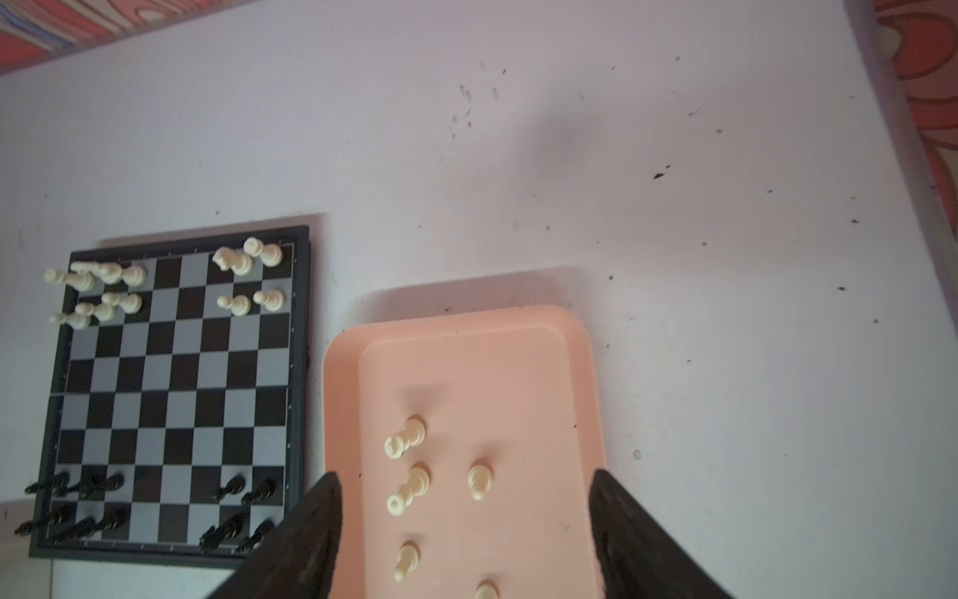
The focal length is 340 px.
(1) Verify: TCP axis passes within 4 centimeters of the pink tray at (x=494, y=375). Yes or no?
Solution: no
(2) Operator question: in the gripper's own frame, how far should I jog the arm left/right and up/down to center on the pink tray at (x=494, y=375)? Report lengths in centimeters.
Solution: To line the gripper up with the pink tray at (x=494, y=375) in its own frame, it should move 2.7 centimeters to the right and 7.9 centimeters down.
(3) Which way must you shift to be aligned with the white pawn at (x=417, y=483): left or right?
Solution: Hmm, left.
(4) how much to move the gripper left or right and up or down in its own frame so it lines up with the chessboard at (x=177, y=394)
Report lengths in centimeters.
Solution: Shift 23.6 centimeters to the left and 10.6 centimeters down.
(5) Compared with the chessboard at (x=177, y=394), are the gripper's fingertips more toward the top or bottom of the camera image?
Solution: The gripper's fingertips are nearer the bottom of the camera image than the chessboard at (x=177, y=394).
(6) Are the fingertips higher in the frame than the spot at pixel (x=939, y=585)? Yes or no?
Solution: Yes.
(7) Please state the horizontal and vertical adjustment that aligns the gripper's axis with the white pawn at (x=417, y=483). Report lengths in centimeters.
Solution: To line the gripper up with the white pawn at (x=417, y=483) in its own frame, it should move 3.1 centimeters to the left and 13.6 centimeters down.
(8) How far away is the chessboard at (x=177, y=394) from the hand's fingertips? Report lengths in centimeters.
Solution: 30.3 centimeters from the fingertips.
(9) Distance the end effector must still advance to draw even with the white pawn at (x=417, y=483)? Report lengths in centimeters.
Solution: The white pawn at (x=417, y=483): 10.1 centimeters.
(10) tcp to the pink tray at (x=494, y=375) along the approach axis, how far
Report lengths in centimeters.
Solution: 14.5 centimeters in the pointing direction.
